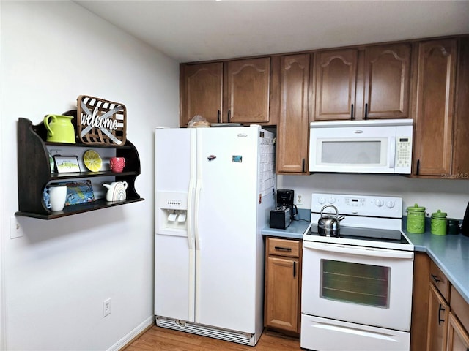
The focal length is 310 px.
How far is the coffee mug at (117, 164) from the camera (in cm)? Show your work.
Endpoints: (109, 164), (125, 164)
Actual size ≈ 10.8 cm
Size in pixels = 125 − 109 = 16 px
Depth = focal length × actual size / size in pixels = 310 × 10.8 / 16 = 209.2 cm
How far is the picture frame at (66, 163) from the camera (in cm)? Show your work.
Endpoints: (55, 164), (79, 164)
Actual size ≈ 14.0 cm
Size in pixels = 79 − 55 = 24 px
Depth = focal length × actual size / size in pixels = 310 × 14.0 / 24 = 180.8 cm
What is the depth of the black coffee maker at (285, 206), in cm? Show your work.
Endpoints: (283, 189), (283, 229)
Actual size ≈ 36.3 cm
Size in pixels = 229 − 189 = 40 px
Depth = focal length × actual size / size in pixels = 310 × 36.3 / 40 = 281.3 cm
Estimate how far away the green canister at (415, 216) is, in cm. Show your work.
Endpoints: (416, 203), (415, 233)
Actual size ≈ 24.3 cm
Size in pixels = √((416 − 415)² + (233 − 203)²) = 30 px
Depth = focal length × actual size / size in pixels = 310 × 24.3 / 30 = 251.1 cm
